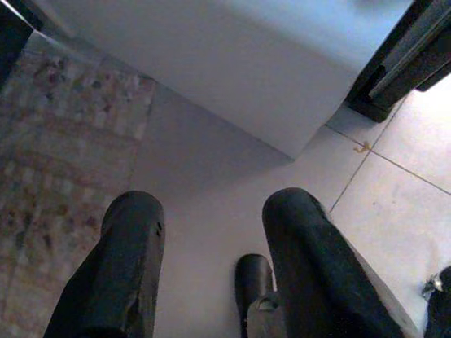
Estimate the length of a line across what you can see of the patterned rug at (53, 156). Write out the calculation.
Real span ≈ 60.3 cm
Edge pixels: (5, 327), (80, 63)
Apparent span = √((80 − 5)² + (327 − 63)²) = 274 px
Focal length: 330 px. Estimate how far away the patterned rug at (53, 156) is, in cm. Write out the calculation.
Distance = focal length × real span ÷ apparent span = 330 × 60.3 ÷ 274 = 72.6 cm
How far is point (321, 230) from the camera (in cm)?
7.4
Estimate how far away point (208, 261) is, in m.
0.635
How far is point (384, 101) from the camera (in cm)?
52.6
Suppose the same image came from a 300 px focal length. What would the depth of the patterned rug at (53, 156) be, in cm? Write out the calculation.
Distance = focal length × real span ÷ apparent span = 300 × 60.3 ÷ 274 = 66.0 cm
